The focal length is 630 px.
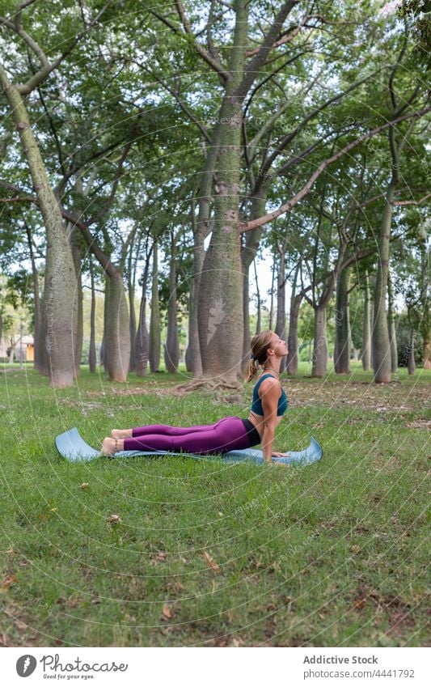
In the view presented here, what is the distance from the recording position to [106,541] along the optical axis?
17.9 ft

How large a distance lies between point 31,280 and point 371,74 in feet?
83.5

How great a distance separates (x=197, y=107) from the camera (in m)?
25.1

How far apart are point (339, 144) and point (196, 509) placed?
22.2m

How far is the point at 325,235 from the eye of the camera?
124ft

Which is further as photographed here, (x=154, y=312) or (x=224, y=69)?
(x=154, y=312)

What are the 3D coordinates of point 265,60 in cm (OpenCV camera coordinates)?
(149, -838, 1867)

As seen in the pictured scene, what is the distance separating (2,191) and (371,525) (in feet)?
70.8

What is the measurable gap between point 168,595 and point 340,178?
92.7 feet

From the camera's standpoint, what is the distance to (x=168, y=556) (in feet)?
17.1

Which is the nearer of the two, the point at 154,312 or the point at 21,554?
the point at 21,554

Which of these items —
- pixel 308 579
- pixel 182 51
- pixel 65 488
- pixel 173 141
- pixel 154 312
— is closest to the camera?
pixel 308 579

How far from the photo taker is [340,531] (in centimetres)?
576

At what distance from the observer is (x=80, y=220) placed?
25.0 meters

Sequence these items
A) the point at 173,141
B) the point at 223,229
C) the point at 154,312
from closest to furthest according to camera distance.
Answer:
the point at 223,229
the point at 173,141
the point at 154,312

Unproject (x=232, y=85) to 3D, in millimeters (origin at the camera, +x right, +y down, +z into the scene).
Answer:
(453, -6887, 16828)

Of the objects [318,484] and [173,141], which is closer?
[318,484]

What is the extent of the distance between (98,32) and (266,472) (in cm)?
1956

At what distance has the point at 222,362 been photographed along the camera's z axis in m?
16.5

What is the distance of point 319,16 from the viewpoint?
61.1 ft

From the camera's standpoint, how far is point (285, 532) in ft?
18.3

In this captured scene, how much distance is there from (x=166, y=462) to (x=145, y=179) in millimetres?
24166

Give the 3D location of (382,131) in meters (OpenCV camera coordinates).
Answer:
(6.57, -8.36, 24.88)
